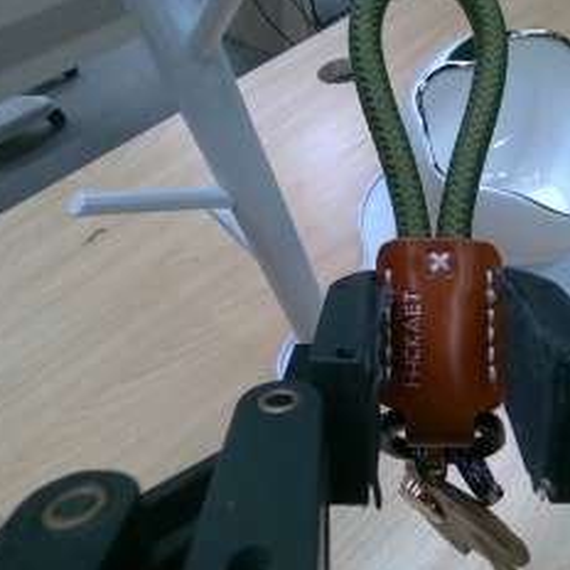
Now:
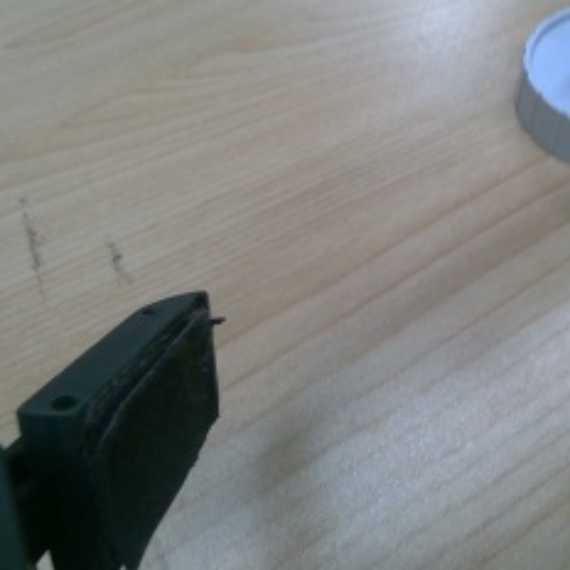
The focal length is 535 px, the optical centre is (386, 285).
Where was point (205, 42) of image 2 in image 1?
[102, 379]
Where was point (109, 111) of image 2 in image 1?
[47, 442]
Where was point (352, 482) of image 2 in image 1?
out of view
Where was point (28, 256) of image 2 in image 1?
hidden
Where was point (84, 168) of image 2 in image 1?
[36, 486]
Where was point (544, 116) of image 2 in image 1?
hidden
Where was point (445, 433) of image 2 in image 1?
out of view
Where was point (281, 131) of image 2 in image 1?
[153, 433]
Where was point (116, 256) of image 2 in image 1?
hidden
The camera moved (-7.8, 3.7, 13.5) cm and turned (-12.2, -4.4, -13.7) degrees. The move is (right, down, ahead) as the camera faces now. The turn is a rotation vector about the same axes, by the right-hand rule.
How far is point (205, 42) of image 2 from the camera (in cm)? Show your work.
Match in image 1: (102, 379)
Lens distortion: small
Without the rotation = (102, 379) rotated by (12.2, 4.4, 13.7) degrees = (153, 202)
Parallax in y = 202 − 42 = 160 px
Pixels from centre = 202 − 285 = -83 px
Depth = (focal length × move down − pixels from centre × move ahead) ÷ parallax = (535 × 3.7 − (-83) × 13.5) ÷ 160 = (1979.5 − (-1120.5)) ÷ 160 = 3100 ÷ 160 = 19.4 cm
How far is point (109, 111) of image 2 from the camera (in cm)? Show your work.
Match in image 1: (47, 442)
Lens distortion: small
Without the rotation = (47, 442) rotated by (12.2, 4.4, 13.7) degrees = (96, 247)
Parallax in y = 247 − 111 = 136 px
Pixels from centre = 247 − 285 = -38 px
Depth = (focal length × move down − pixels from centre × move ahead) ÷ parallax = (535 × 3.7 − (-38) × 13.5) ÷ 136 = (1979.5 − (-513)) ÷ 136 = 2492.5 ÷ 136 = 18.3 cm
